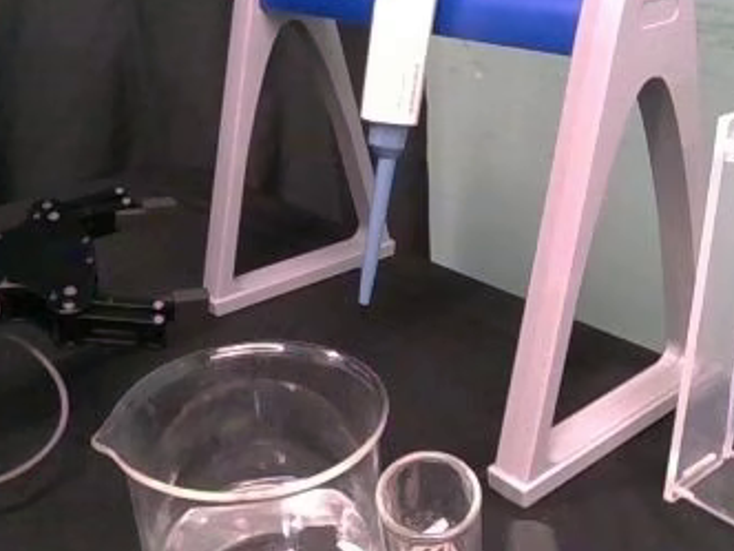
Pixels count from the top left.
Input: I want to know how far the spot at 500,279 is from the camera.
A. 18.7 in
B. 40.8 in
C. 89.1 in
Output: B.
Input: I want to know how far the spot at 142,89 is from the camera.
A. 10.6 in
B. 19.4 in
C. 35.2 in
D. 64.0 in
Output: C.
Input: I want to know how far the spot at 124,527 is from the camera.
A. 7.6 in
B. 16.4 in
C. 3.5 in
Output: B.
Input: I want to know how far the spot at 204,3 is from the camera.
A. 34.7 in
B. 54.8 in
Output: A.
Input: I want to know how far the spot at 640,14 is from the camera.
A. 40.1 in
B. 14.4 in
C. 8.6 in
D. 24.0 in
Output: B.
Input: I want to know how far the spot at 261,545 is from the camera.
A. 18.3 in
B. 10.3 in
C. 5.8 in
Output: B.
